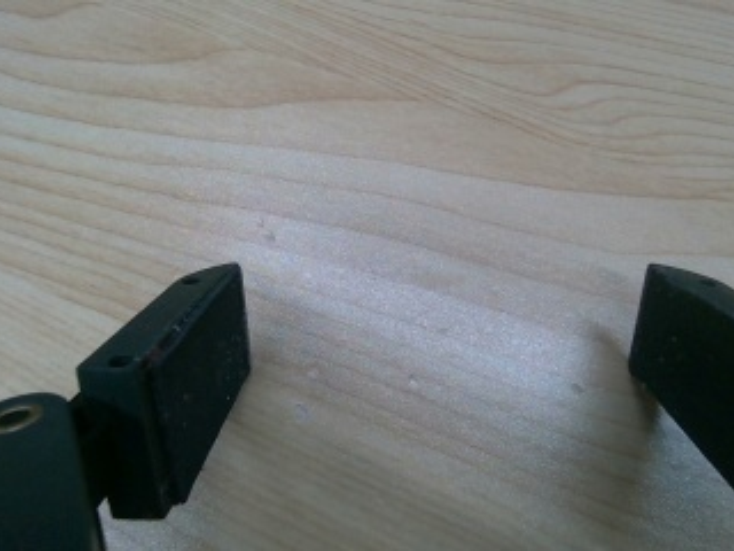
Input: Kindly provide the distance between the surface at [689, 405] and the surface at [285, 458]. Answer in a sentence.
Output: The distance is about 7.1 cm.
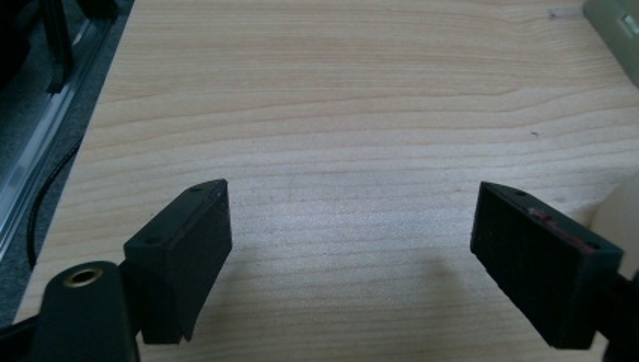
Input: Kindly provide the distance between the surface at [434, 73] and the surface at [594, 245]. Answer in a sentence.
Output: The distance is about 11.0 cm.
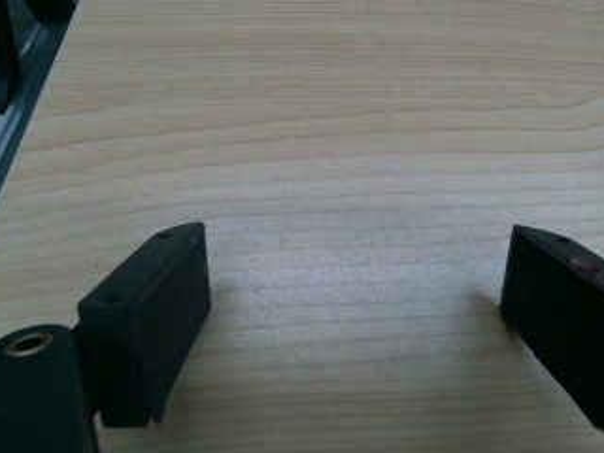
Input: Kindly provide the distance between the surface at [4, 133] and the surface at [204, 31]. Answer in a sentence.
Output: The distance is about 116.9 cm.
